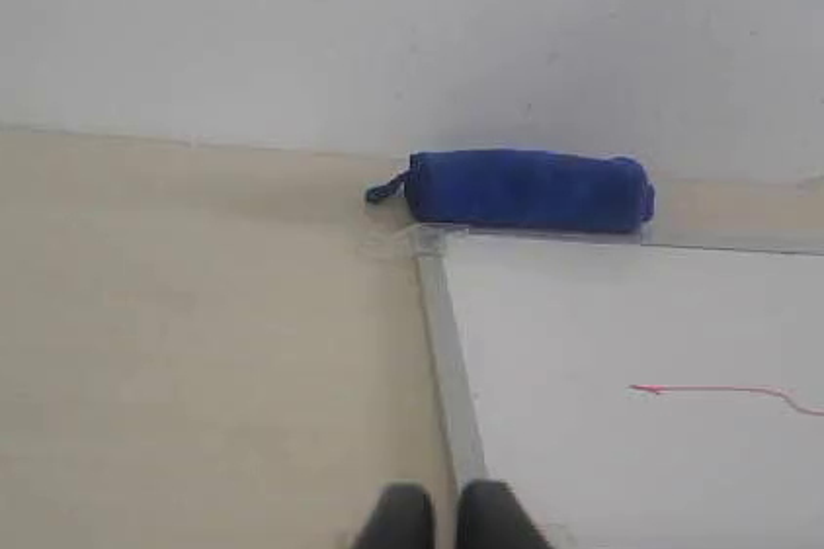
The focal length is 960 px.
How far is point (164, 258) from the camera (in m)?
0.52
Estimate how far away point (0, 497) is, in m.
0.36
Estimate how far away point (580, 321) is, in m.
0.52
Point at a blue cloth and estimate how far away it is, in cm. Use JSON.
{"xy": [545, 190], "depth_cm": 57.8}
